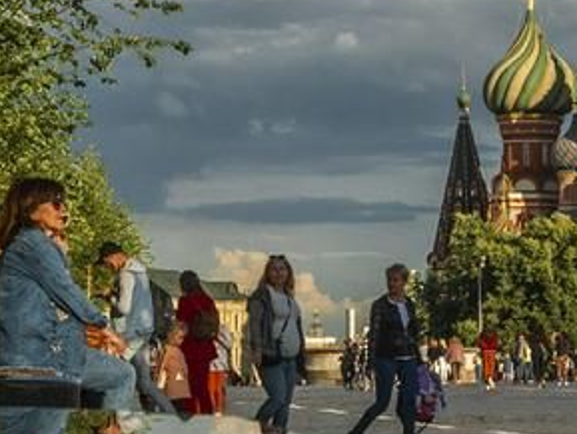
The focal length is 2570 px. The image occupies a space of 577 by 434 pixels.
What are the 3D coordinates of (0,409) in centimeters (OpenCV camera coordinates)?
(-124, 83, 1126)

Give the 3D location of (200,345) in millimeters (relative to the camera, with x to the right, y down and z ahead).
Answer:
(-791, 1157, 23409)

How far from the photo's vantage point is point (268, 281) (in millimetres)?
21242

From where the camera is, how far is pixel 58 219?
13408 mm

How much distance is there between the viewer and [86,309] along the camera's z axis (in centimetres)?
1323

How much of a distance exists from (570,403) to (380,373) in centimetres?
1832

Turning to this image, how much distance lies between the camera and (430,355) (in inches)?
2550

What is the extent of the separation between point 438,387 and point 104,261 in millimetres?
3634

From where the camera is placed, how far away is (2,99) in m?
38.8

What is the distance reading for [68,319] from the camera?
49.1ft

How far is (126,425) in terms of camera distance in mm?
12415

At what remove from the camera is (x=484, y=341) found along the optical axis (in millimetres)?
68385

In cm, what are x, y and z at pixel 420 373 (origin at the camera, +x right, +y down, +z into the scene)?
(108, 128, 2114)

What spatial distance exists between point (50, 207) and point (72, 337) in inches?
61.4

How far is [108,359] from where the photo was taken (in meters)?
17.1
